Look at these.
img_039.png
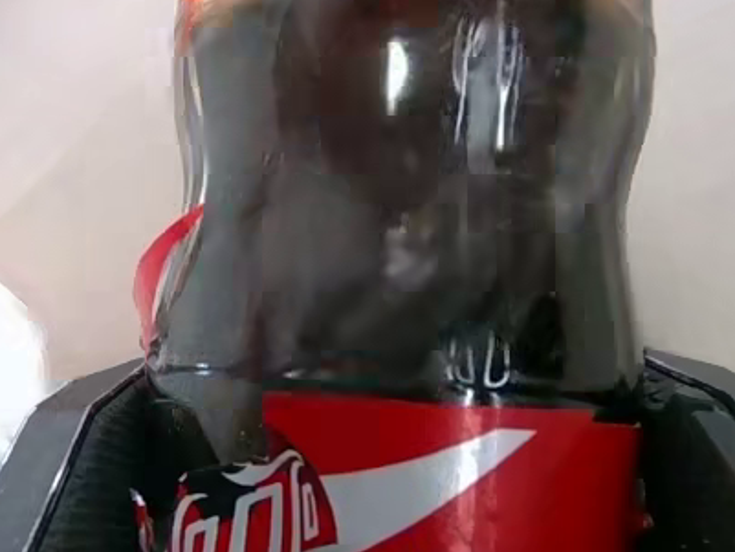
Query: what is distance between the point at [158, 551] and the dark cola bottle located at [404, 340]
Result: Approx. 3.4 cm
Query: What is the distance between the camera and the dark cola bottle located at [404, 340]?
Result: Approx. 7.1 cm
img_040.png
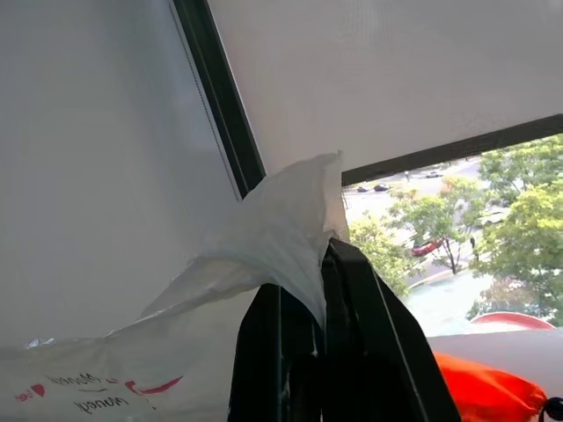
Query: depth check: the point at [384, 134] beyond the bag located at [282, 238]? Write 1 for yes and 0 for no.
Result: 1
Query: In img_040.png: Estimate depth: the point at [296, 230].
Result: Approx. 8.6 cm
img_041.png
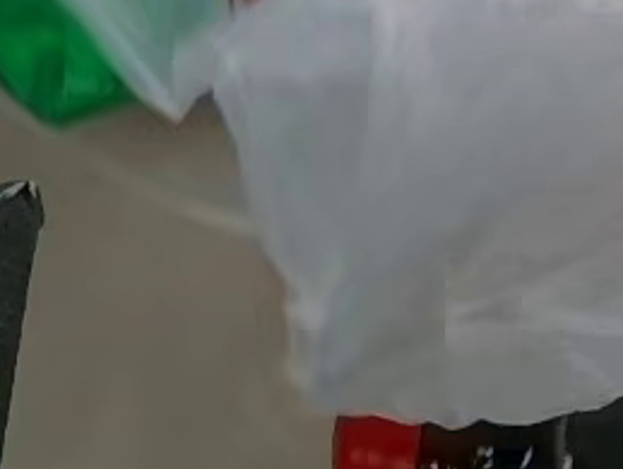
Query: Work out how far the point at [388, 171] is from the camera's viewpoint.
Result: Approx. 10.5 cm
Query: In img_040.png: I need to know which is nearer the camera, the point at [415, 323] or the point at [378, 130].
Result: The point at [415, 323]
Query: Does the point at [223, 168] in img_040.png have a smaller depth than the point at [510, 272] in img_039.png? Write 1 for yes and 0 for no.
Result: 0
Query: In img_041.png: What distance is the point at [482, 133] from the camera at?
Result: Approx. 9.9 cm
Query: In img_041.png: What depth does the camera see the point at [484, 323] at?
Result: Approx. 11.4 cm
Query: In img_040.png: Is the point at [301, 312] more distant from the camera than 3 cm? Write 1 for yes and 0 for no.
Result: 1
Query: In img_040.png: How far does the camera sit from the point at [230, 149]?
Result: Approx. 75.4 cm
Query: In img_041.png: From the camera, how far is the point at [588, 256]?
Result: Approx. 10.8 cm
